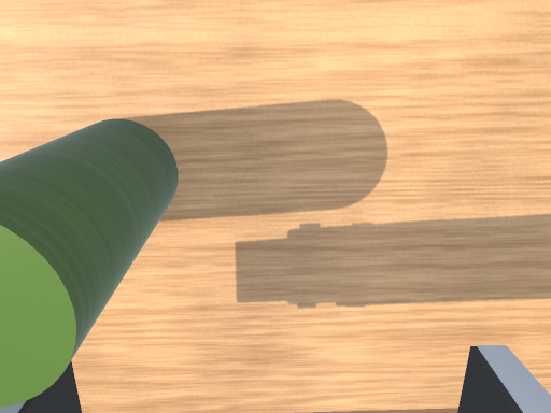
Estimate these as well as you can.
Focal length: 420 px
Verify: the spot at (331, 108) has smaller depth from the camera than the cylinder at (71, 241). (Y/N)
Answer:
N
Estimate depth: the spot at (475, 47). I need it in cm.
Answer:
11.2 cm
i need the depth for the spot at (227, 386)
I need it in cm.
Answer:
14.8 cm
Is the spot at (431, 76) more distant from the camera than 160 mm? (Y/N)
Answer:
N
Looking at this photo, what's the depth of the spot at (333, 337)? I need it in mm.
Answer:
142 mm
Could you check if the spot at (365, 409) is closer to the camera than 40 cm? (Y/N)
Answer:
Y
